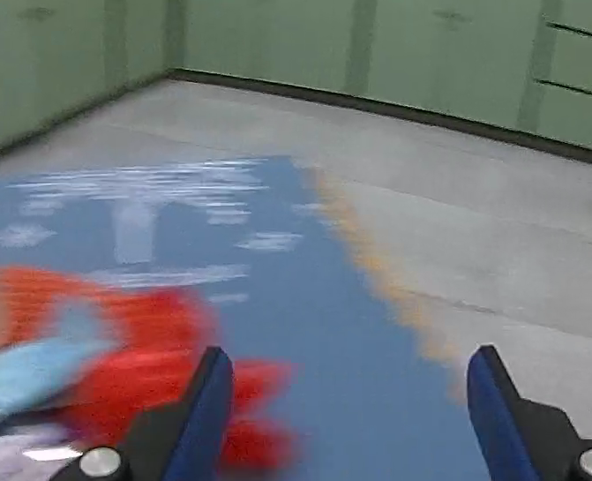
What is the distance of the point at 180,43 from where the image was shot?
2.500m

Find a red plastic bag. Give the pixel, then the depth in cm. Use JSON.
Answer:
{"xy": [137, 365], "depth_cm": 20.2}

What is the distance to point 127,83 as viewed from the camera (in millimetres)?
2272

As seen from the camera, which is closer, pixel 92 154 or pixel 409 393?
pixel 409 393

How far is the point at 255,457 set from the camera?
0.709ft

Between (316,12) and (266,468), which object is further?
(316,12)

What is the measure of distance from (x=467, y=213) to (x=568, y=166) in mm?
727

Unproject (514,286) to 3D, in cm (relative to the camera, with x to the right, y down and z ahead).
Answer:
(52.6, 11.3, 123.4)

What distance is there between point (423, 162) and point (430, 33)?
0.588 metres

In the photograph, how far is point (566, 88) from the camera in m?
1.883

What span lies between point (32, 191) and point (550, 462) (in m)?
0.451

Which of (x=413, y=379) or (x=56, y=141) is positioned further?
(x=56, y=141)

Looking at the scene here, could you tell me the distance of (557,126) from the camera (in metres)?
1.976

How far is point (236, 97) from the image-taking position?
7.802ft

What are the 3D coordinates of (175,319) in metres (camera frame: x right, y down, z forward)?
(-0.055, 0.035, 0.241)

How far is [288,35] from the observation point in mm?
2265

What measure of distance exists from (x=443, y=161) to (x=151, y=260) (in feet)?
5.426

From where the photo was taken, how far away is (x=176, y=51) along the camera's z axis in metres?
2.521
